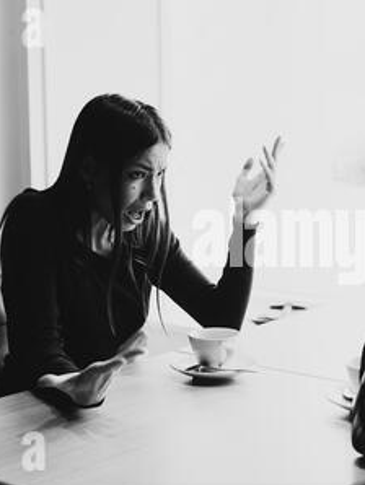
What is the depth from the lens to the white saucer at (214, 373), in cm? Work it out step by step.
Edge pixels: (169, 364), (255, 373)
Physical size across the line of sight ~ 15.8 cm
Size in pixels = sqrt((255 - 169)**2 + (373 - 364)**2) = 86 px
Focal length ~ 820 px
Depth = focal length * physical size / size in pixels = 820 * 15.8 / 86 = 150.7 cm
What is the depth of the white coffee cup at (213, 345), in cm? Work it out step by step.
Edge pixels: (188, 336), (237, 336)
Physical size across the line of sight ~ 9.1 cm
Size in pixels = 237 - 188 = 49 px
Depth = focal length * physical size / size in pixels = 820 * 9.1 / 49 = 152.3 cm
